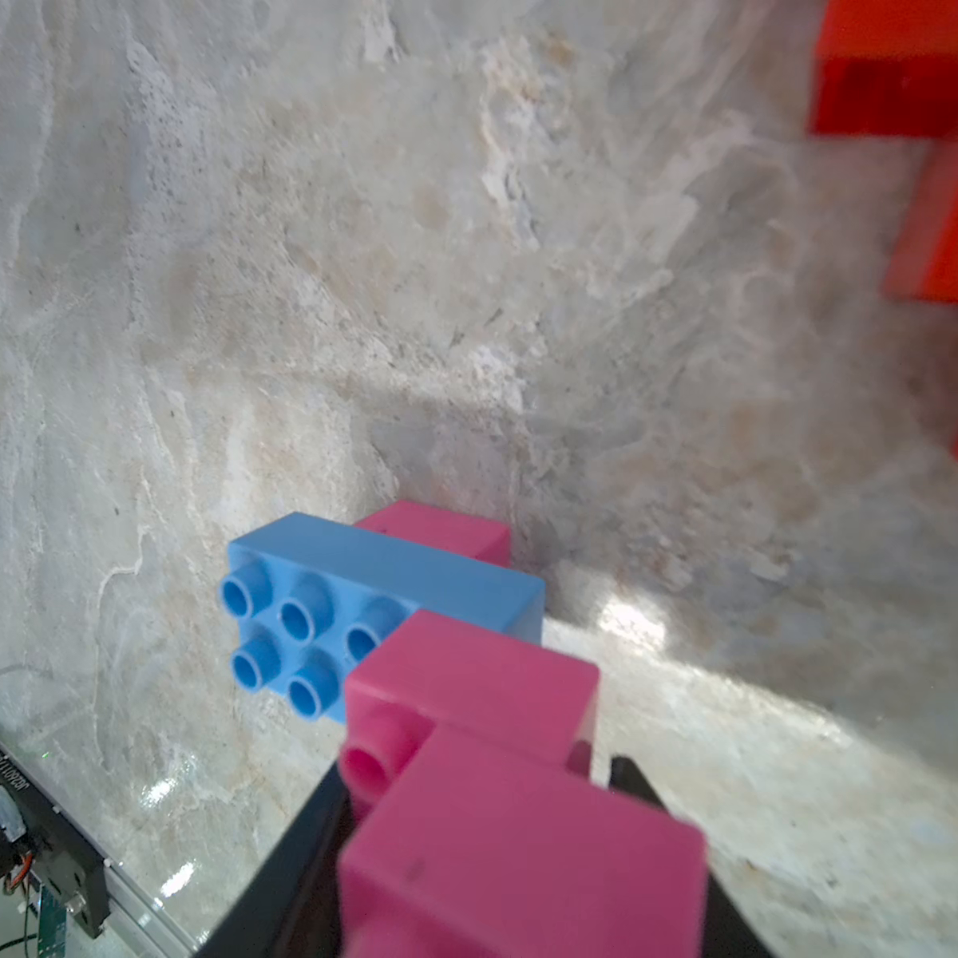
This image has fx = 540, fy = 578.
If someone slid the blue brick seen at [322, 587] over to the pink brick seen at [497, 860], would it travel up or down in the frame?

down

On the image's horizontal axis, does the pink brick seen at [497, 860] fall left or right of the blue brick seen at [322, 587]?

right

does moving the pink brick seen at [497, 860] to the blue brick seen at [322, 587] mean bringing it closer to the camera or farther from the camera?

farther

